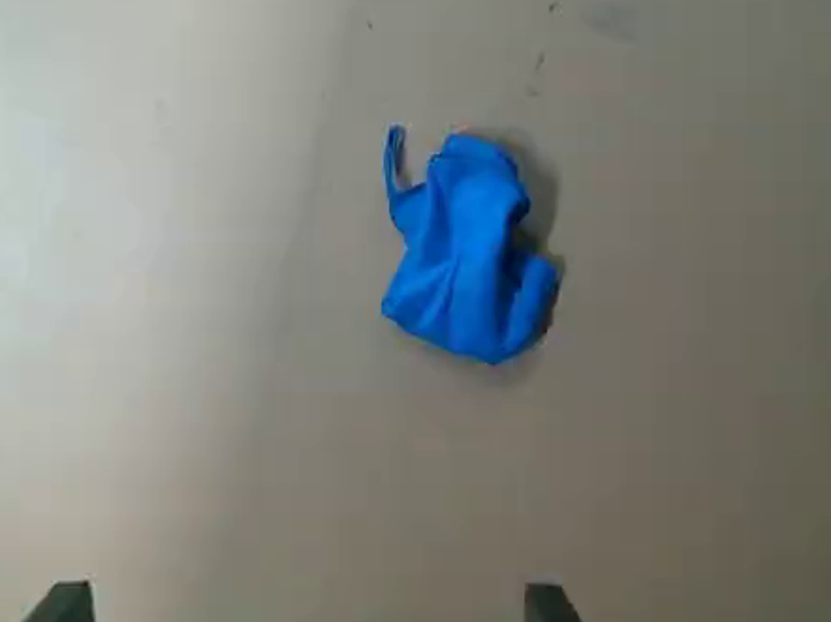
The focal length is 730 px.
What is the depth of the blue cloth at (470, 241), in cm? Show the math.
Real size ≈ 15.2 cm
Opposite edges: (469, 355), (472, 135)
Size in the image = √((472 - 469)² + (355 - 135)²) = 220 px
Distance = focal length · real size / size in the image = 730 · 15.2 / 220 = 50.4 cm
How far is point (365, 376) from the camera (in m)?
0.565
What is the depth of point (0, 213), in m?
0.542
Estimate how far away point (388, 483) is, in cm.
59.0
